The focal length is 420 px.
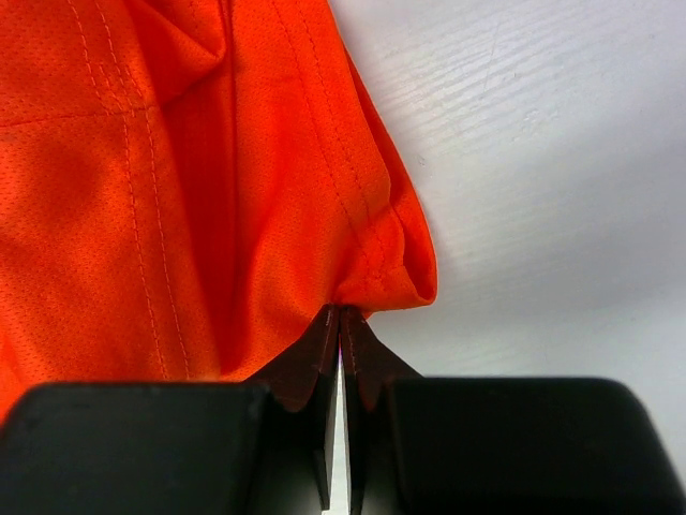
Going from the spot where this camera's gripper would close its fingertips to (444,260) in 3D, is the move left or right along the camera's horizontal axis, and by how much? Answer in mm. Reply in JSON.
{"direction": "right", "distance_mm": 37}

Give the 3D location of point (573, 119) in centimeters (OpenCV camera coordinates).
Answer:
(7.5, -4.4, 13.4)

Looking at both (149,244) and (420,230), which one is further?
(420,230)

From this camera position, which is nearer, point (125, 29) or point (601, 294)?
point (125, 29)

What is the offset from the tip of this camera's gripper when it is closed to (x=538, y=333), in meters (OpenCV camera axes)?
(0.072, 0.007, 0.003)

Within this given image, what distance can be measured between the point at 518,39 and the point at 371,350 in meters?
0.105

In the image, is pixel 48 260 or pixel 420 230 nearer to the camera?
pixel 48 260

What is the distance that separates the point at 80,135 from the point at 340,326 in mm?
84

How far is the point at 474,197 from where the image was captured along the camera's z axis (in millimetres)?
142

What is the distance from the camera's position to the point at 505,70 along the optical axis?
0.432 ft

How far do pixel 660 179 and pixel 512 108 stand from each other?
0.179 feet

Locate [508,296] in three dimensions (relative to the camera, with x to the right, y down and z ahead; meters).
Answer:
(0.060, 0.015, 0.150)

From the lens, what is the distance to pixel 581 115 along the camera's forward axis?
133 mm

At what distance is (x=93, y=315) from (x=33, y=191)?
34mm

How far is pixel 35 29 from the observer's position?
9.7 cm

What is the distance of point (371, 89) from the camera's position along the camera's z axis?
13.5 centimetres

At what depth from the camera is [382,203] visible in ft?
0.454

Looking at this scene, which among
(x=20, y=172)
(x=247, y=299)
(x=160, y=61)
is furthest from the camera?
(x=247, y=299)

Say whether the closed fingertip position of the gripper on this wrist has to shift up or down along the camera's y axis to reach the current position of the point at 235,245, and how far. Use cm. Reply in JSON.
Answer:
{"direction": "up", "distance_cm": 2.4}

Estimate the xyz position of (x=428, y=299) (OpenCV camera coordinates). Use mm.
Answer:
(31, 15, 145)

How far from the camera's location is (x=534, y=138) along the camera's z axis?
0.136 meters

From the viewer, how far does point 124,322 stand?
0.113 m

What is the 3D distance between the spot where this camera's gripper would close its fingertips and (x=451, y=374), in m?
0.050

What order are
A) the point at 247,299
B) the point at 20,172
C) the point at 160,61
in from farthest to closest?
the point at 247,299 → the point at 160,61 → the point at 20,172

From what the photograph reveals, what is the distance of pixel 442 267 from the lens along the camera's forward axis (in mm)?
149

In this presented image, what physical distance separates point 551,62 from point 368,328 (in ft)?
0.328

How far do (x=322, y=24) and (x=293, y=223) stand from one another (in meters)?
0.062
